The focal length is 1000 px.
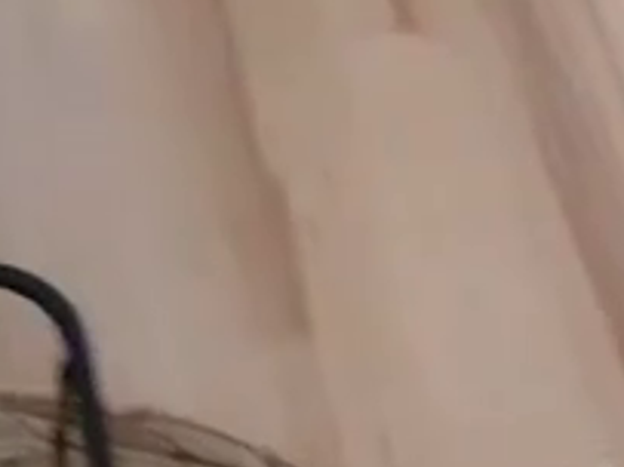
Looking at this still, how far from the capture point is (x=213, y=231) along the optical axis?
1.279ft

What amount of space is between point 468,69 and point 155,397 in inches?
7.81

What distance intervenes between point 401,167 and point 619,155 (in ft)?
0.317

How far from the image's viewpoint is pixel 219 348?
0.363 m

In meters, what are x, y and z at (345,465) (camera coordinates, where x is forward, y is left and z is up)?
(0.340, -0.012, -0.079)

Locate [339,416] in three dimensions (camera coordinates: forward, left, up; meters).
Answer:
(0.350, -0.010, -0.063)

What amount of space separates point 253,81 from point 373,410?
0.153m

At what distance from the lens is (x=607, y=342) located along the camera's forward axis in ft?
1.215

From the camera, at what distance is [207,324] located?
368mm

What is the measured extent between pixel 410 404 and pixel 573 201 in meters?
0.118

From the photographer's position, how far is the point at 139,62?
43.4 cm

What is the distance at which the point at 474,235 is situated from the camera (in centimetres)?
39.5

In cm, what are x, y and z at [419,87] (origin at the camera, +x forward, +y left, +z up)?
(43.7, -4.7, 6.2)

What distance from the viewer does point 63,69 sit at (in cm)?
43.0

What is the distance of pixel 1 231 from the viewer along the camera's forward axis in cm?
38.6

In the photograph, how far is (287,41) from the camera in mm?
446
